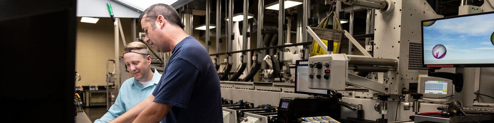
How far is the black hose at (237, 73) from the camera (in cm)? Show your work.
Edges: (246, 63), (231, 81)
Actual size ≈ 38.0 cm
Size in pixels = √((246 − 231)² + (81 − 63)²) = 23 px
Focal length ≈ 360 px
Distance = focal length × actual size / size in pixels = 360 × 38.0 / 23 = 594.8 cm
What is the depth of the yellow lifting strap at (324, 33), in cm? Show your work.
Edges: (333, 11), (333, 53)
Actual size ≈ 35.4 cm
Size in pixels = 53 − 11 = 42 px
Distance = focal length × actual size / size in pixels = 360 × 35.4 / 42 = 303.4 cm
